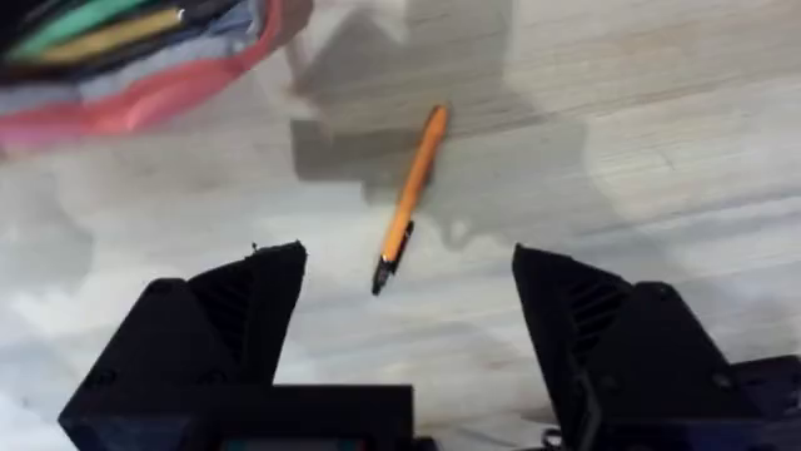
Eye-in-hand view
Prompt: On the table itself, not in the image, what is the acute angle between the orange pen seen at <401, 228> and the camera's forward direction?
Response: 18 deg

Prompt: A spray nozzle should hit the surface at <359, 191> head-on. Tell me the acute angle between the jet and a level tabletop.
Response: 90 deg

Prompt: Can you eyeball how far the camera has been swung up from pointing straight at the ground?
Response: 29 deg

